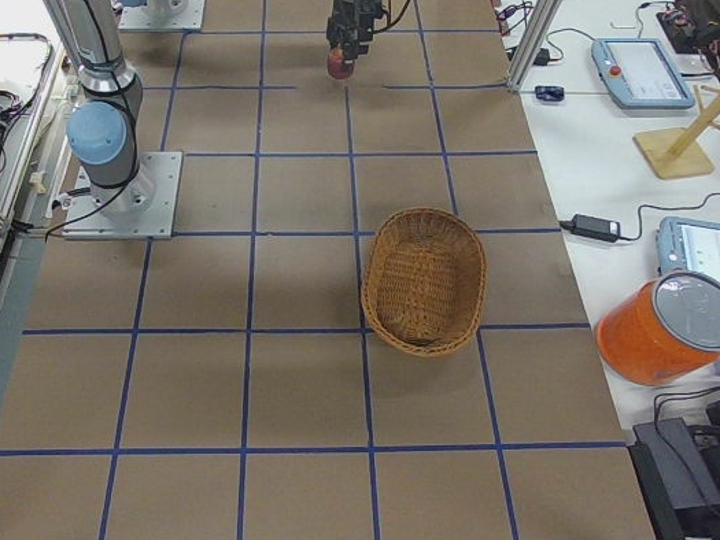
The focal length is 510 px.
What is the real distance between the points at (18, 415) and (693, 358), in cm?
126.8
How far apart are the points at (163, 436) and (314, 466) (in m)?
0.290
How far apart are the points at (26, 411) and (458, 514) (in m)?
0.830
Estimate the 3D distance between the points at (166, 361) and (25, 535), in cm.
37.2
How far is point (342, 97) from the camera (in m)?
1.401
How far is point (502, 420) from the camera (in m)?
0.971
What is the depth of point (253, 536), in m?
0.877
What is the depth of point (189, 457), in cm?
94.0
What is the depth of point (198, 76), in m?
1.448
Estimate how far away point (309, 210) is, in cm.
121.8
